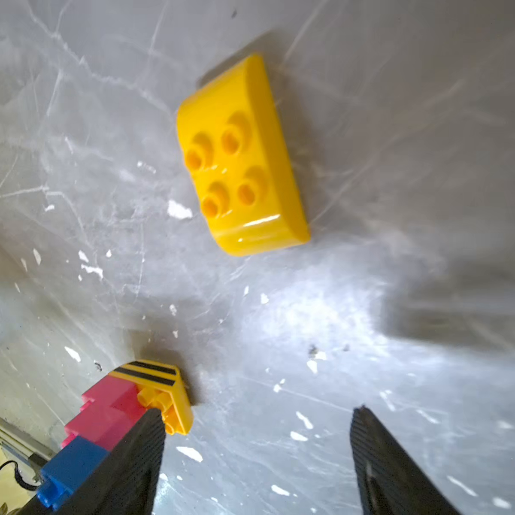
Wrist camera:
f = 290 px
Q: how far are the fingertips from the loose yellow brick?
1) 38 mm
2) 83 mm
-> 2
